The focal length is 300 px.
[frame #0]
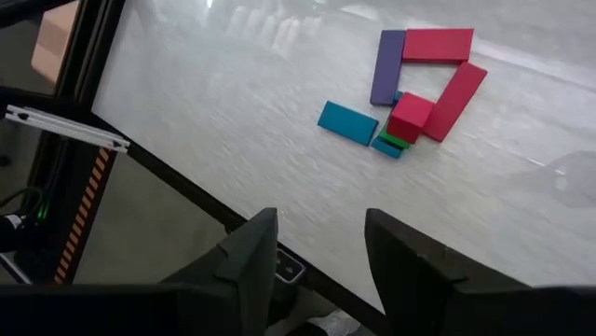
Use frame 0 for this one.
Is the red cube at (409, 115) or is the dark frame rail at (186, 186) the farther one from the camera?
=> the dark frame rail
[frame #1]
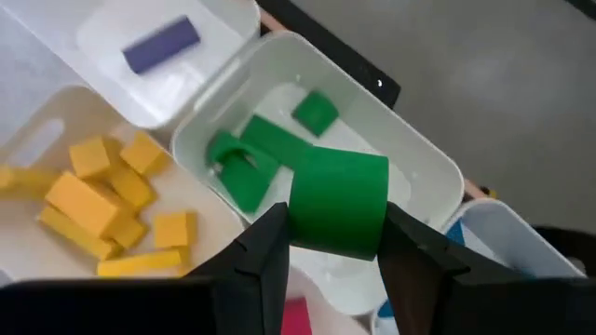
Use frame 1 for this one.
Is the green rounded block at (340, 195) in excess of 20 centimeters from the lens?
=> no
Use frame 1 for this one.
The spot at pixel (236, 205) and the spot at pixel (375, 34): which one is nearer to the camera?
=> the spot at pixel (236, 205)
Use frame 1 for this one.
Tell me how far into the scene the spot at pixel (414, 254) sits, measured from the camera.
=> roughly 7.1 centimeters
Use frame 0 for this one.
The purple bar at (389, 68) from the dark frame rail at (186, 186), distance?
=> roughly 31.0 centimeters
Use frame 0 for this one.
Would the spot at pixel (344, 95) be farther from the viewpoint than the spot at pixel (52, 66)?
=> no
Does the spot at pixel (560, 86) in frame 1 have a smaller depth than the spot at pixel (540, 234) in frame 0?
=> no
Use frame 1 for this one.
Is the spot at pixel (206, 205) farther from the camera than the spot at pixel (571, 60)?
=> no
